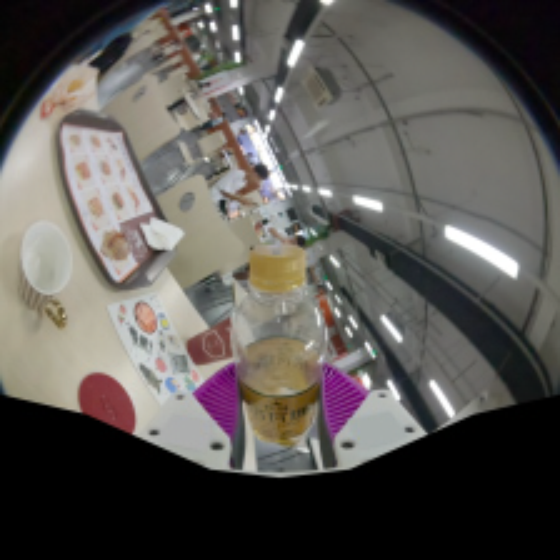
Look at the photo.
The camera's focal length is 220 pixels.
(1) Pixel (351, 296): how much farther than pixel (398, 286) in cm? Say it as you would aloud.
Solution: three hundred forty centimetres
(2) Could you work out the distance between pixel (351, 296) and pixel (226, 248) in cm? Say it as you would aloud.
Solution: seven hundred eighty-three centimetres
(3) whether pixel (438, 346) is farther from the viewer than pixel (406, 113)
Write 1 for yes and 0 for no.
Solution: 1
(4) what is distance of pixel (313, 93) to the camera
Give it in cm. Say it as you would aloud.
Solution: three hundred seven centimetres
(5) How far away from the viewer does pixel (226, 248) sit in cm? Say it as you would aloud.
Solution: seventy-six centimetres
